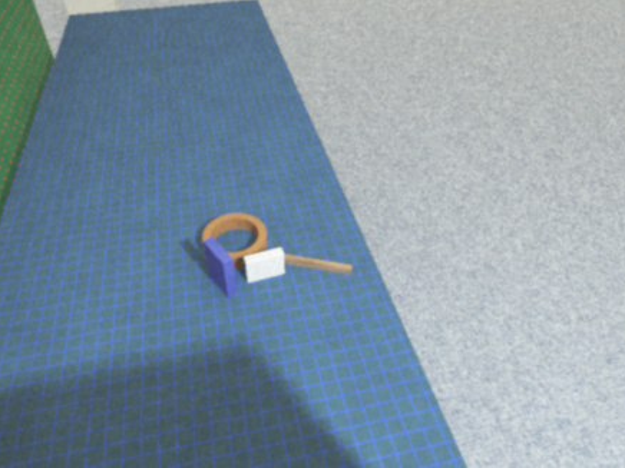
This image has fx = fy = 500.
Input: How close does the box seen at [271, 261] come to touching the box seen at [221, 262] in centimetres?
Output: about 2.4 cm
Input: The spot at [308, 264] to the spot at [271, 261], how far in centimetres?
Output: about 6.3 cm
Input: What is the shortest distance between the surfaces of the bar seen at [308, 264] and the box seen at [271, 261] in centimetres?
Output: about 0.8 cm
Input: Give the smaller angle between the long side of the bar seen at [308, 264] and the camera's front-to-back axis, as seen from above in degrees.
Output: about 79°
